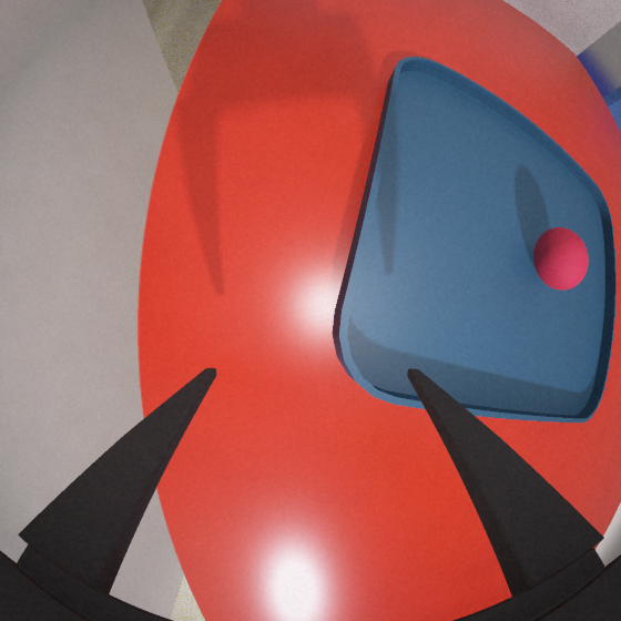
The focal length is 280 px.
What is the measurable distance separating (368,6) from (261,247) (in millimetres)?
269

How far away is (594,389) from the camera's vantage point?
0.146 metres

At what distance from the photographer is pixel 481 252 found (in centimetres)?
13.4

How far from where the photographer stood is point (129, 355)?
50.7 centimetres

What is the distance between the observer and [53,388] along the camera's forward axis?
263mm

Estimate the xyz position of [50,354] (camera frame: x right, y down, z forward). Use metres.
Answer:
(-0.370, 0.062, 0.264)

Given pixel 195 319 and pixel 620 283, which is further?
pixel 620 283

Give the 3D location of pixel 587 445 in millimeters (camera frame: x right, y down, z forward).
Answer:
(283, 138, 153)

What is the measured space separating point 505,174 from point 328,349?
0.168 meters

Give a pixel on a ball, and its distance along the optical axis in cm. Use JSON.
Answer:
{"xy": [560, 258], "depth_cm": 10.9}

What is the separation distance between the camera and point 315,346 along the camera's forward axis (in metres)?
0.125

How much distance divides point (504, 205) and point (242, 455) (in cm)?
21.1

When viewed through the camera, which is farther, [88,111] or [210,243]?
[88,111]

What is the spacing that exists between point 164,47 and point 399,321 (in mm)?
2083

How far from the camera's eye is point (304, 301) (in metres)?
0.125

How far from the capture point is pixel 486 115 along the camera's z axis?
0.141m

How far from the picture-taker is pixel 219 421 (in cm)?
12.0

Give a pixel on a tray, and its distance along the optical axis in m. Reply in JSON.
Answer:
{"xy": [474, 258], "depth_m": 0.133}
